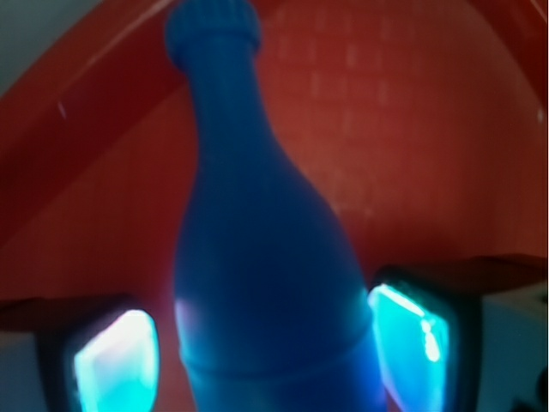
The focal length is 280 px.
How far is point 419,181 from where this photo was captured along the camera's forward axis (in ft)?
0.299

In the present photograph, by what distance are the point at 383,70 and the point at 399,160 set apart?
30 mm

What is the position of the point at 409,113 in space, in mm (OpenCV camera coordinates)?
(49, -32, 91)

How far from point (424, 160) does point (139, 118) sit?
91 mm

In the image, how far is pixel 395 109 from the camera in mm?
91

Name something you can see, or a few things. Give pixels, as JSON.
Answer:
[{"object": "bottle", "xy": [258, 258]}]

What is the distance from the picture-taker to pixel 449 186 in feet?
0.300

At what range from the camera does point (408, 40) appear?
90mm

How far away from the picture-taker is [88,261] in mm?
86

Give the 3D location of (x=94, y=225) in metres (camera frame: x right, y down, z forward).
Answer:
(-0.052, 0.005, 0.086)

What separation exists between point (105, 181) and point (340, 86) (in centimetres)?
8.0

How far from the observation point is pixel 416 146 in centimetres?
9.1

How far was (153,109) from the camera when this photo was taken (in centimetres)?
8.4

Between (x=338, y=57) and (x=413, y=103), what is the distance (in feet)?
0.096

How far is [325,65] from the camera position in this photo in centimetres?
9.1
